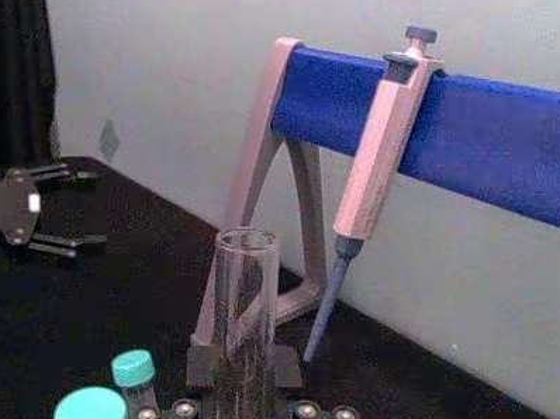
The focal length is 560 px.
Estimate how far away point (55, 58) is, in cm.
103.2
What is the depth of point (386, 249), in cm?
54.3
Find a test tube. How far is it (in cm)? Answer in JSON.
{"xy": [245, 281], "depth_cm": 13.8}
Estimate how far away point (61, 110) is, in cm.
107.0
